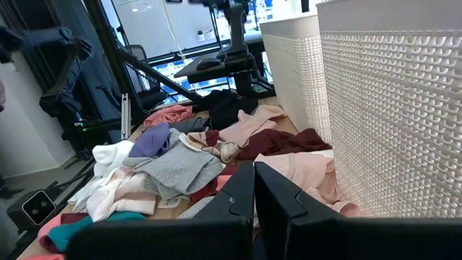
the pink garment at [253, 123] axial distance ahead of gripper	41.6 cm
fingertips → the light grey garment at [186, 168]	27.0 cm
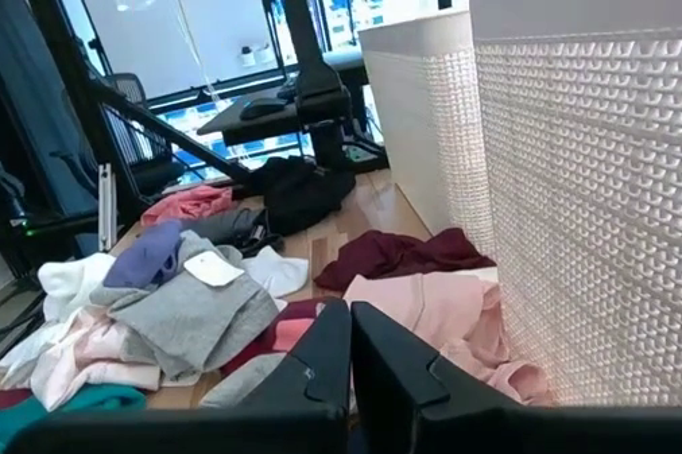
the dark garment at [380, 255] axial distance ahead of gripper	28.8 cm
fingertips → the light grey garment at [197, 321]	26.2 cm
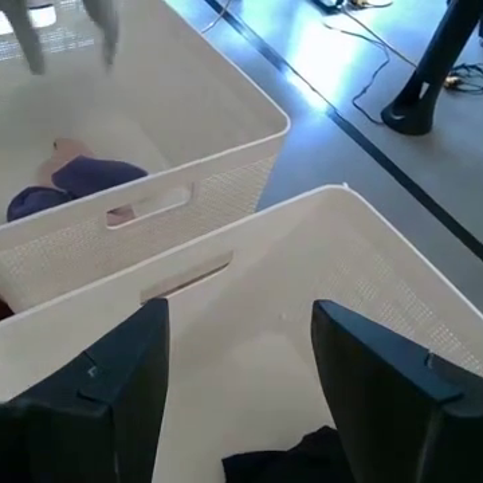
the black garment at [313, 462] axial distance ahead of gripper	18.9 cm
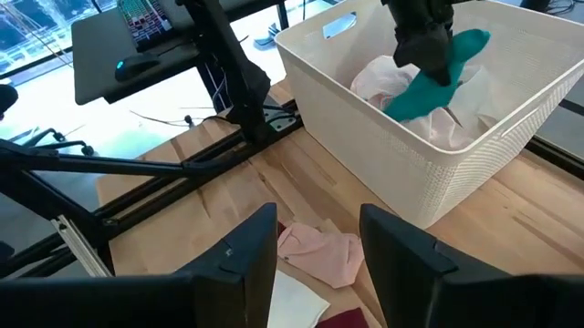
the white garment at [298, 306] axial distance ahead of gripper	22.2 cm
